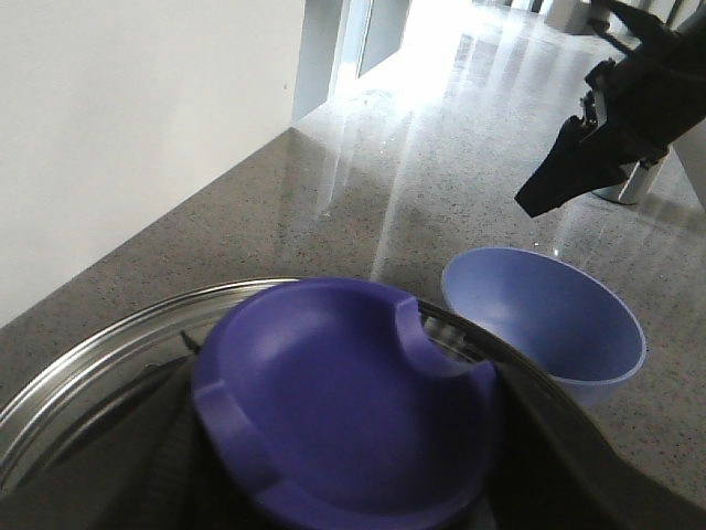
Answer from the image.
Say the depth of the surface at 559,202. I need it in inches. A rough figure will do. 16
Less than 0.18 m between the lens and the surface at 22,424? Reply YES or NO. YES.
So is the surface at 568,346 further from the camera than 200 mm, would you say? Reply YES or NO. YES.
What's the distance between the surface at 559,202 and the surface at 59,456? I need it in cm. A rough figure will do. 39
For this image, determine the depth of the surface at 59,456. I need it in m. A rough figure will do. 0.07
